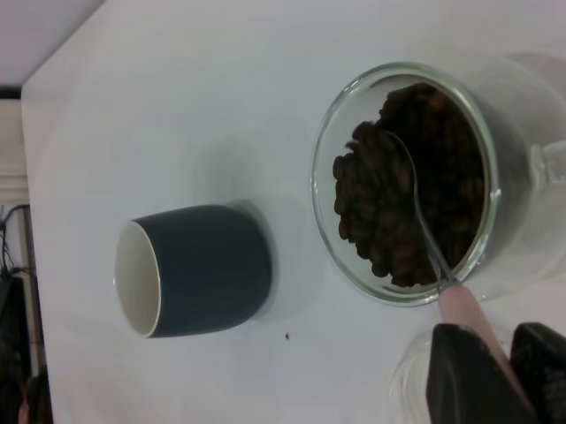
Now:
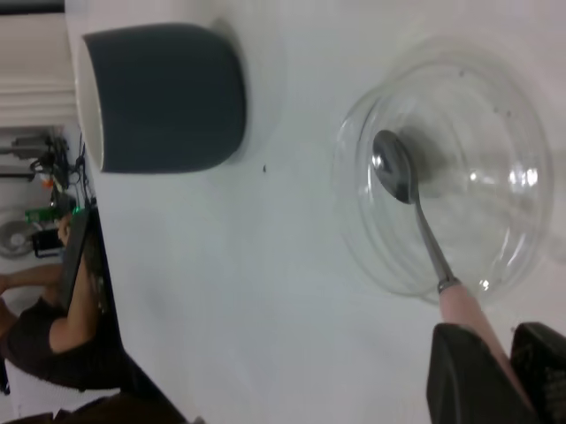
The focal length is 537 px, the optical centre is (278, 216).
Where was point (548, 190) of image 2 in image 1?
out of view
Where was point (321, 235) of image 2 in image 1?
[346, 408]
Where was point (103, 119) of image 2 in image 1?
[162, 302]
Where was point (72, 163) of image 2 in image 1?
out of view
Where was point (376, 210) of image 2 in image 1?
[409, 408]
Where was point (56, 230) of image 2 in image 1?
out of view
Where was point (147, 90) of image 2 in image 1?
[199, 274]
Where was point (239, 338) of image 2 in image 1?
out of view
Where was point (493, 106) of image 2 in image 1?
hidden
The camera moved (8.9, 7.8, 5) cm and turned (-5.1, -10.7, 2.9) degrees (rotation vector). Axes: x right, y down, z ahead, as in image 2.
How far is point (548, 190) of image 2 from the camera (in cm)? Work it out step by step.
In image 1: out of view, so can't triangulate
Estimated depth: about 16.6 cm
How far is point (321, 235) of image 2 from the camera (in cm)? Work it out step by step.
In image 1: (346, 408)
Lens distortion: small
With the camera's turn undone = (346, 408) rotated by (5.1, 10.7, -2.9) degrees = (457, 356)
Disparity in x = 457 - 321 = 136 px
Pixels from centre = 457 - 278 = 179 px
Depth = (focal length * move right - pixels from centre * move ahead) / disparity = (537 * 8.9 - 179 * 5) / 136 = (4779.3 - 895) / 136 = 3884.3 / 136 = 28.6 cm
